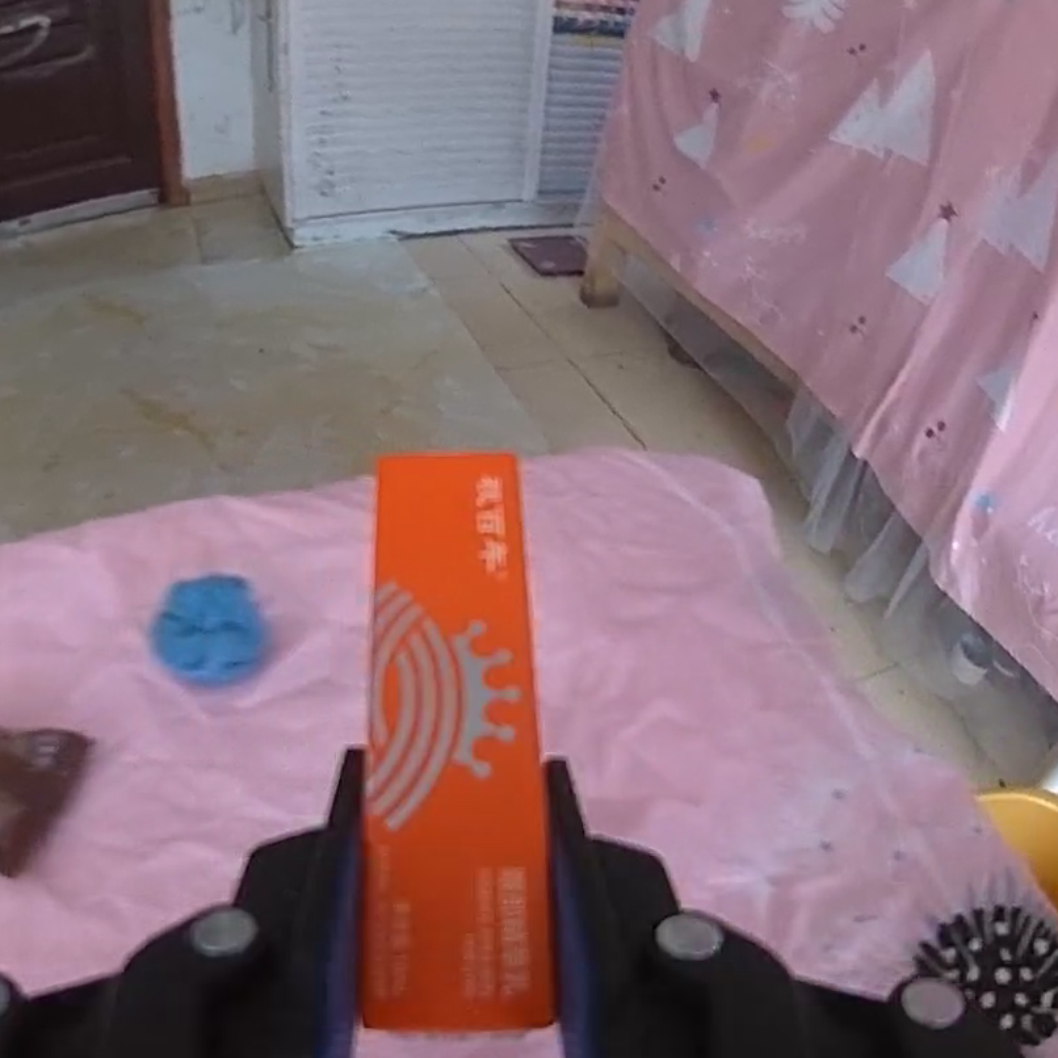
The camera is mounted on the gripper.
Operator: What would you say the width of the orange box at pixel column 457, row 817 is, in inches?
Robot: 0.9 in
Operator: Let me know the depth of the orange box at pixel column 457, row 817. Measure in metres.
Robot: 0.100 m
